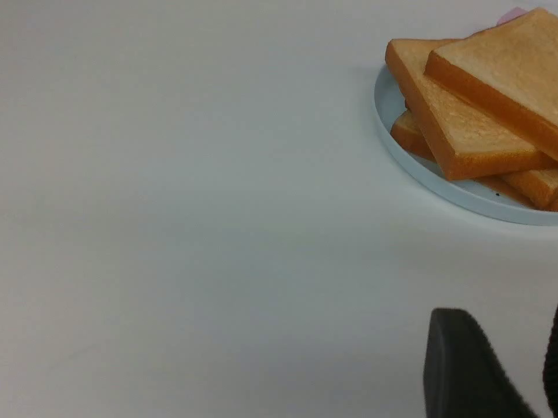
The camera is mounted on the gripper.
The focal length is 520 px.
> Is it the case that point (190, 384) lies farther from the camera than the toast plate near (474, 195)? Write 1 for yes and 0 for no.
0
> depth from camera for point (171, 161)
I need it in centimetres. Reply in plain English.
Roughly 31.4 centimeters.
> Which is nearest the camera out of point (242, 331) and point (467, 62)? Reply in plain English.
It's point (242, 331).
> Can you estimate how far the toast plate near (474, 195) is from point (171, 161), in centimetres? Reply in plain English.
Estimated: 17.8 centimeters.
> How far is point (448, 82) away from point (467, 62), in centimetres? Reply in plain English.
Close to 1.5 centimeters.
